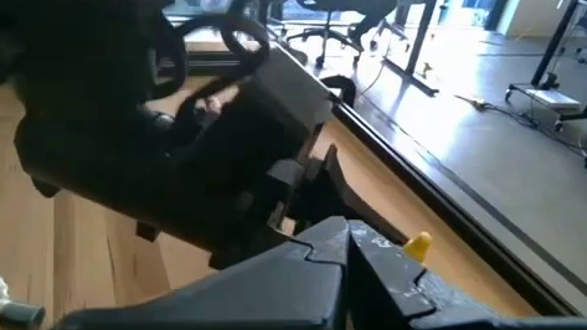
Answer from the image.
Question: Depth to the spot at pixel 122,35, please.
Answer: 15.9 cm.

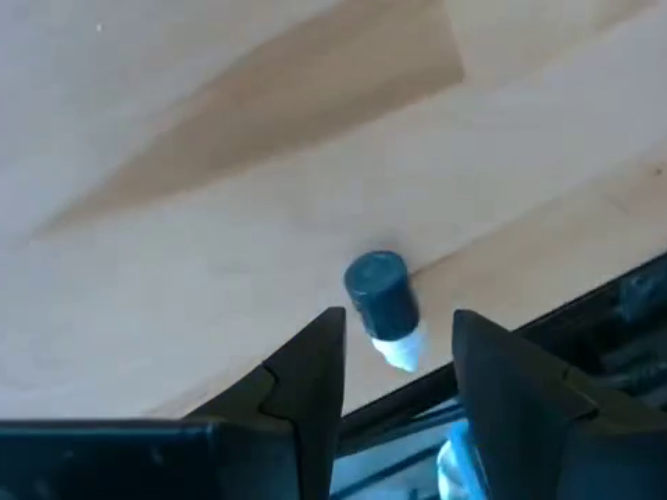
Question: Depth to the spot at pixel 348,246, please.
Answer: 14.3 cm.

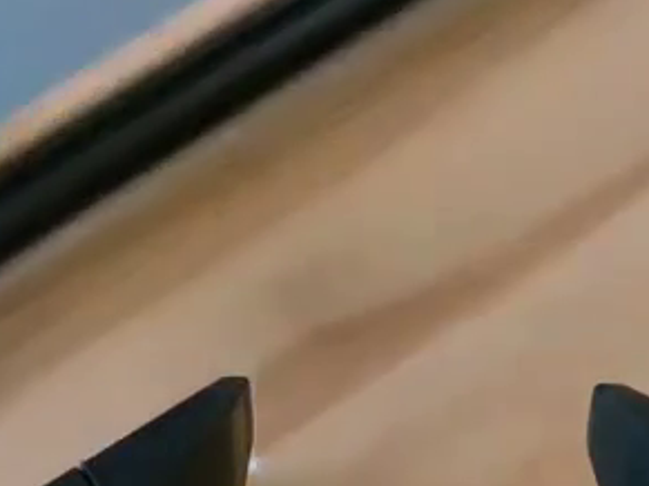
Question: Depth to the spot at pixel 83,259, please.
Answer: 23.3 cm.

